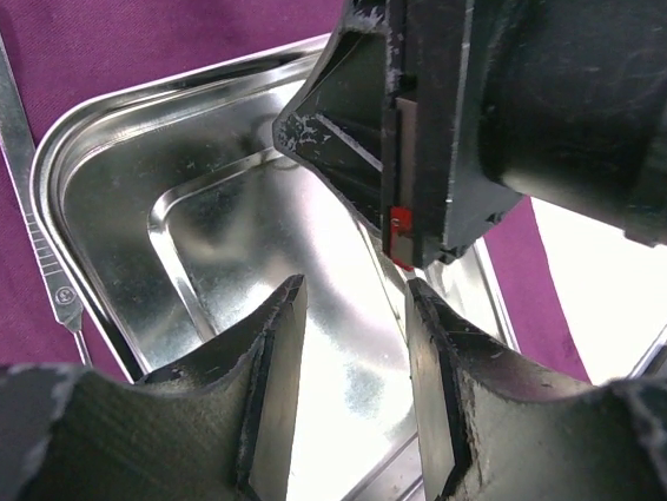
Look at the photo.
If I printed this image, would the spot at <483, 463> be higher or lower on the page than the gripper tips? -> lower
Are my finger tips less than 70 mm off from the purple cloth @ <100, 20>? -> no
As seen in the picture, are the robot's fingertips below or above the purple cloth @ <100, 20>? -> below
